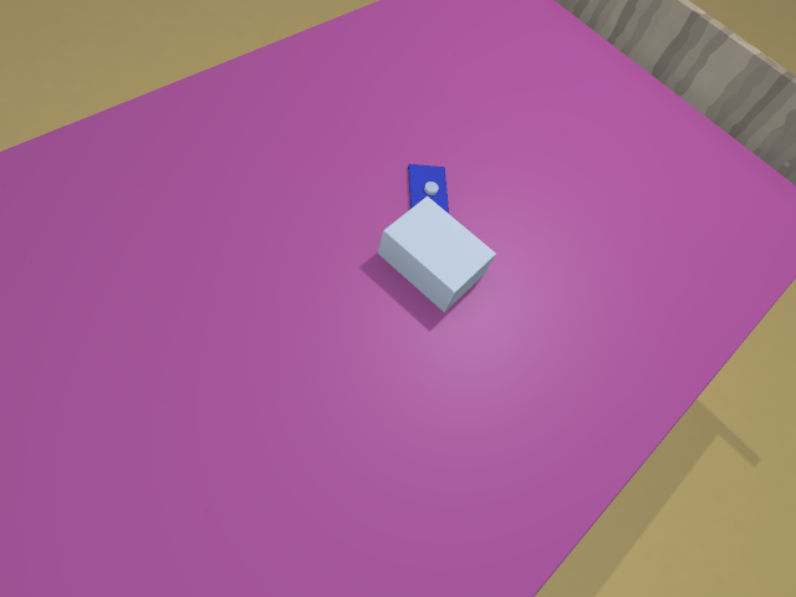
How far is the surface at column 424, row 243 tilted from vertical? 90 degrees
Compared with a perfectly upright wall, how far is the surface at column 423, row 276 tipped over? 0 degrees
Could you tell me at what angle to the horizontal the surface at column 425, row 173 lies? 0 degrees
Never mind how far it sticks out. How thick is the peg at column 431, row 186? 21 millimetres
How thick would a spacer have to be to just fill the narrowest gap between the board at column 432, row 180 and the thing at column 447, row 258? 6 millimetres
